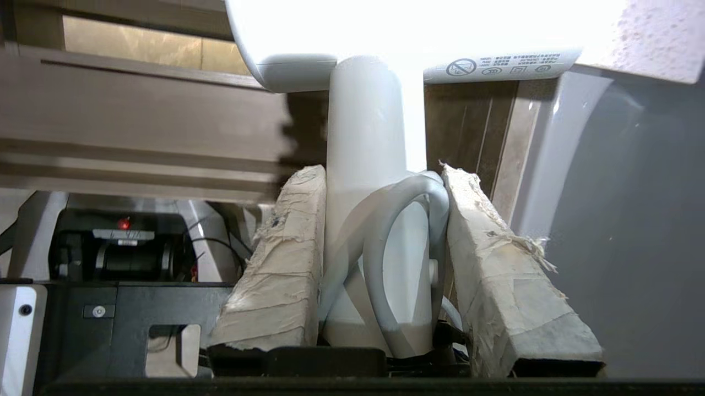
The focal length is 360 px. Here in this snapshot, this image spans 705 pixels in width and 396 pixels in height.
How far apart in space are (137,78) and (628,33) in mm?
764

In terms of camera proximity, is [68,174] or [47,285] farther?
[68,174]

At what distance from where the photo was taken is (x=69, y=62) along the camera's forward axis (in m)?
0.64

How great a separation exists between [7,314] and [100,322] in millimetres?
86

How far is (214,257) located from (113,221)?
0.818 ft

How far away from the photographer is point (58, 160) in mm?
688

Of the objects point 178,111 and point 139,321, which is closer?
point 139,321

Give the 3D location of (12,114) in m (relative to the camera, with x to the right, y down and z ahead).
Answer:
(-0.645, -0.163, 0.654)

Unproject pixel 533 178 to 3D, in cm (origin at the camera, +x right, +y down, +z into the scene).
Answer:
(29.2, -3.6, 57.8)

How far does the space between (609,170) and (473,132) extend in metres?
0.23

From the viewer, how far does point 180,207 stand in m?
0.87

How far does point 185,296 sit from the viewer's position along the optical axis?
409 millimetres

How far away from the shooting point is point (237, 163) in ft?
2.58

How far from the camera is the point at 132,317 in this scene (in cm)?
39.6

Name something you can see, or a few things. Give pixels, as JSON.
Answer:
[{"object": "hair dryer", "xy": [374, 138]}]

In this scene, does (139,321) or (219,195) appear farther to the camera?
(219,195)

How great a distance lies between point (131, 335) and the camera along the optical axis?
395mm

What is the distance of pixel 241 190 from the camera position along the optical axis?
67.1 cm
